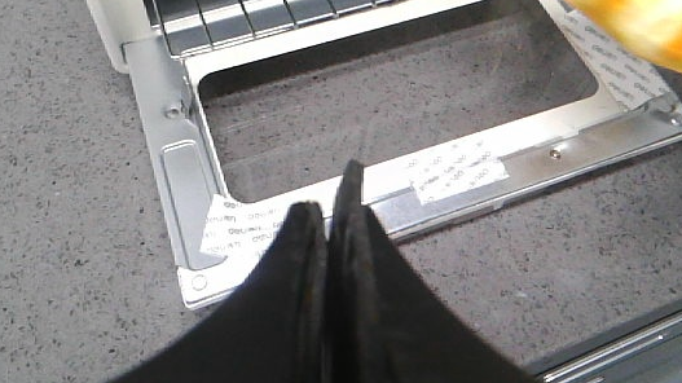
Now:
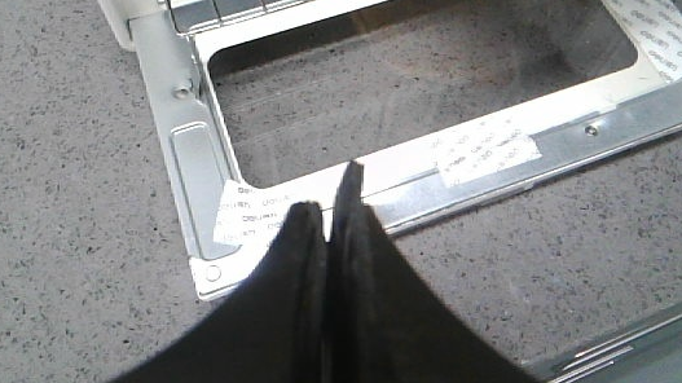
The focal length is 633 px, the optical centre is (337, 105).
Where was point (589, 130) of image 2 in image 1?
[553, 153]
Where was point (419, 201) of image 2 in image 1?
[396, 216]
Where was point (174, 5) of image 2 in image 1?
[168, 31]
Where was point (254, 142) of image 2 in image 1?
[239, 162]
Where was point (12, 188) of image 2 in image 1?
[3, 203]
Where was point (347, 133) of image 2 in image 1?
[328, 155]
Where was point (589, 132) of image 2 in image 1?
[553, 155]
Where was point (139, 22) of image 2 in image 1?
[133, 46]
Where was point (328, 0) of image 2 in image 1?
[313, 29]
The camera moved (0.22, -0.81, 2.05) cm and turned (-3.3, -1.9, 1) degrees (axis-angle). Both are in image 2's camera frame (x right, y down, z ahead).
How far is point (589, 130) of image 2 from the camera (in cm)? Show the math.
Match in image 1: (553, 153)
Lens distortion: small
Corrected for the turn = (553, 153) rotated by (3.3, 1.9, -1) degrees = (577, 113)
Disparity in y = 113 - 130 = -17 px
Pixels from centre = 113 - 105 = 8 px
Depth = (focal length * move down - pixels from centre * move ahead) / disparity = (633 * (-0.81) - 8 * 2.05) / (-17) = (-512.73 - 16.4) / (-17) = -529.13 / (-17) = 31.1 cm
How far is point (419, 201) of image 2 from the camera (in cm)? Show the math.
Match in image 1: (396, 216)
Lens distortion: small
Corrected for the turn = (396, 216) rotated by (3.3, 1.9, -1) degrees = (418, 178)
Disparity in y = 178 - 201 = -23 px
Pixels from centre = 178 - 105 = 73 px
Depth = (focal length * move down - pixels from centre * move ahead) / disparity = (633 * (-0.81) - 73 * 2.05) / (-23) = (-512.73 - 149.65) / (-23) = -662.38 / (-23) = 28.8 cm
